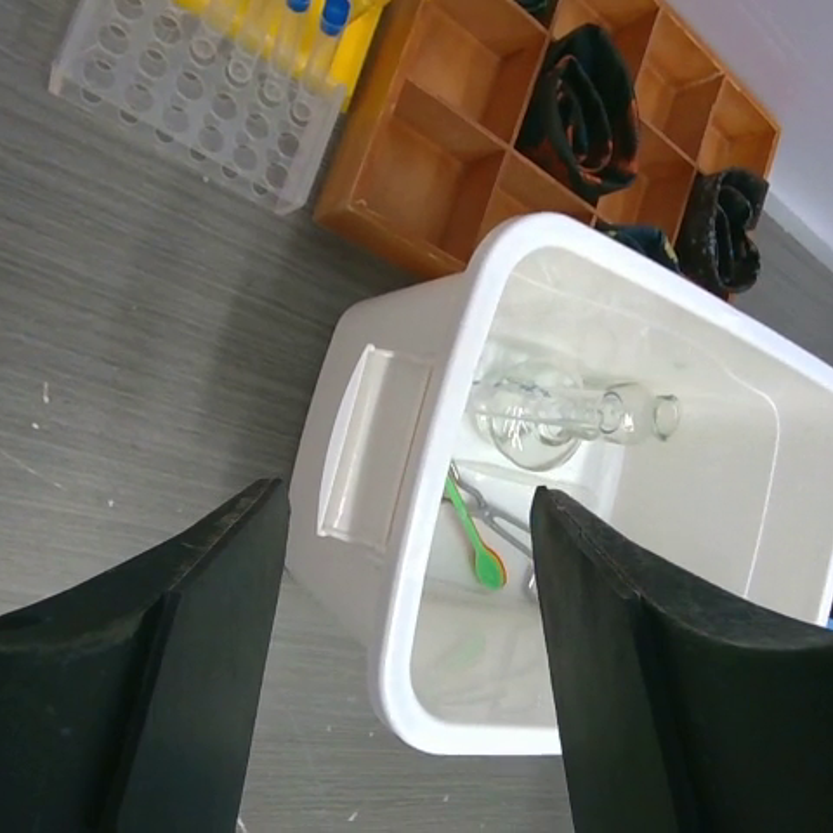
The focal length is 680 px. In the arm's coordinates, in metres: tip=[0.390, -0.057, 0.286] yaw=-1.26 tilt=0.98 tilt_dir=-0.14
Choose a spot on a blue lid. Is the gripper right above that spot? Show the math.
Blue lid: pixel (334, 25)
Going straight down, the gripper lands at: (146, 431)
Error right in the image ≈ 0.071 m
Error up in the image ≈ 0.203 m
Image right, in the arm's axes = (cos(yaw), sin(yaw)) = (cos(-1.26), sin(-1.26)) = (0.306, -0.952)
Image up, in the arm's axes = (-sin(yaw), cos(yaw)) = (0.952, 0.306)
Move = error right × image right + error up × image up = 0.071 × (0.306, -0.952) + 0.203 × (0.952, 0.306) = (0.215, -0.005) m
Goal = tip + move = (0.390, -0.057) + (0.215, -0.005) = (0.605, -0.062) m
Distance to move = √(0.215² + (-0.005)²) = 0.215 m
Lined up (within 0.02 m)? 0.215 ≥ 0.02, so no
